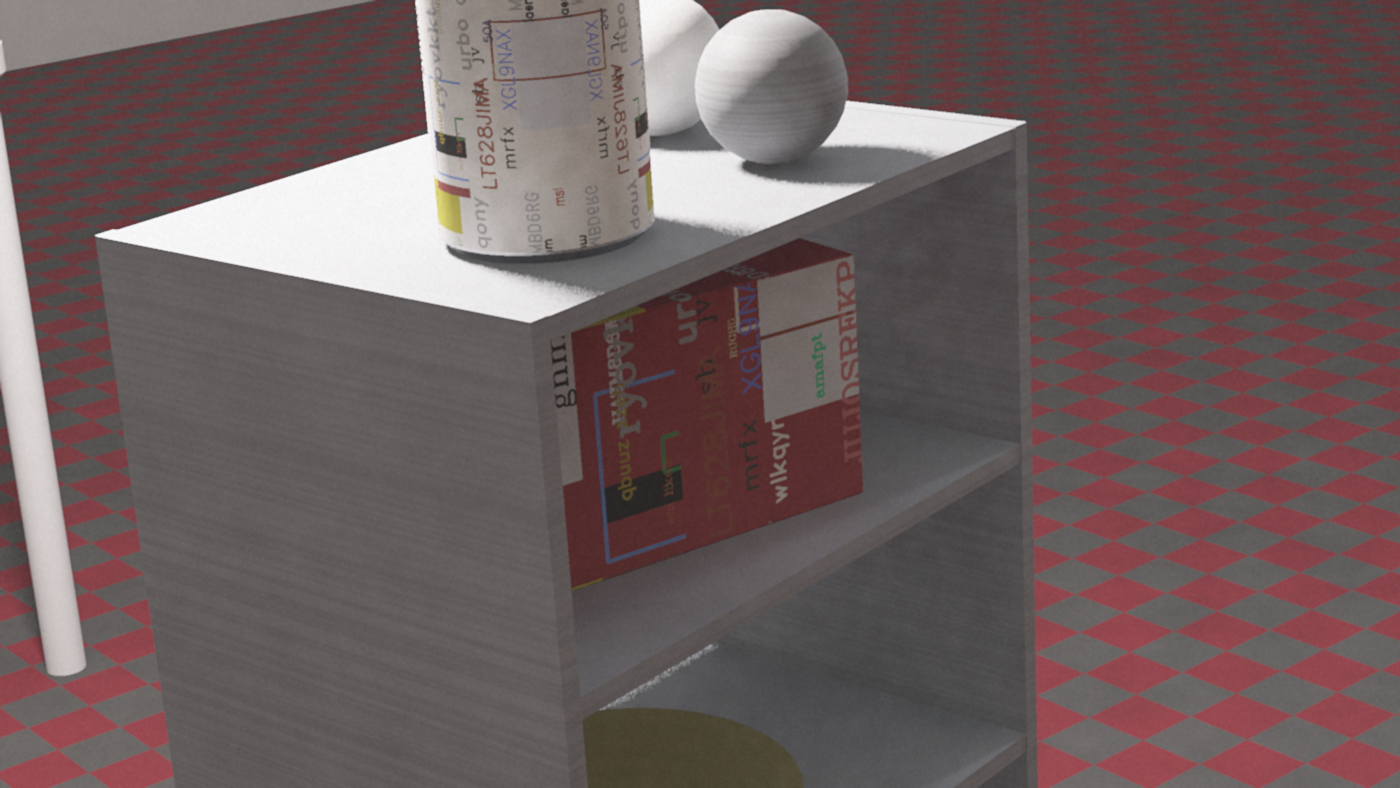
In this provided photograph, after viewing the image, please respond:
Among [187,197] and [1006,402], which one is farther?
[187,197]

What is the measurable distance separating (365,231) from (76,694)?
3.242 feet

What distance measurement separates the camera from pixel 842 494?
0.962 m

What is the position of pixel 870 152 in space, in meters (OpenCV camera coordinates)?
(0.064, -0.091, 0.943)

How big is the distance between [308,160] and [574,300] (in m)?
2.529

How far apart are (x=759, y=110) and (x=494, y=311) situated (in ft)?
0.555

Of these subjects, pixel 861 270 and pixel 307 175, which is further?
pixel 861 270

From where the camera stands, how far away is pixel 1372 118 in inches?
123.08

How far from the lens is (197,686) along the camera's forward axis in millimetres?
937

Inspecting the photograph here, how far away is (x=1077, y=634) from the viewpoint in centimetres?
176.7

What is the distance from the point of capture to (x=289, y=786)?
91.9cm

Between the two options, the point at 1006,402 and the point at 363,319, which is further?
the point at 1006,402

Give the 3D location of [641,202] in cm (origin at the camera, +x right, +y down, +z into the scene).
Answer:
(-2.0, -6.4, 83.9)

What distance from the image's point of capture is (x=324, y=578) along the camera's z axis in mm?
869

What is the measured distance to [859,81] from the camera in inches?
137.95

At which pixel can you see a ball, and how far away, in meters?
(771, 87), 0.900 meters

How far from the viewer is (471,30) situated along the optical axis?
802mm

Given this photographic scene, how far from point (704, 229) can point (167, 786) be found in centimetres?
90.8
